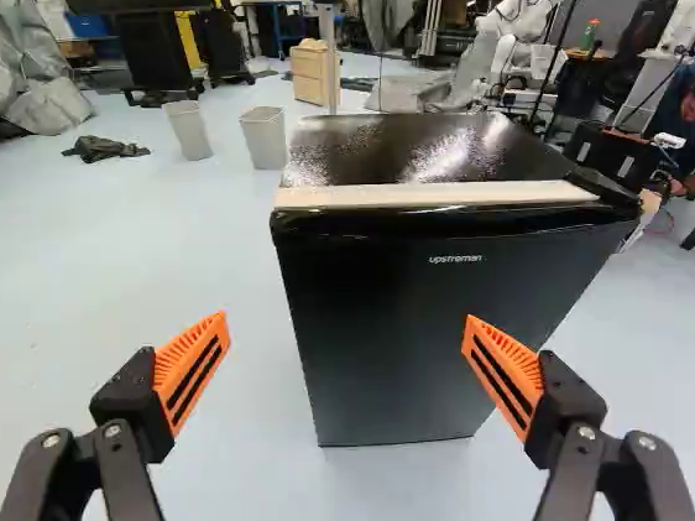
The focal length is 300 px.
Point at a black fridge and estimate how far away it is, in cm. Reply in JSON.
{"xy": [416, 222], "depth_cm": 37.5}
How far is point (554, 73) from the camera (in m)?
1.979
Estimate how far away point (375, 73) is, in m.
5.269
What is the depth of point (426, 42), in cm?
512.9
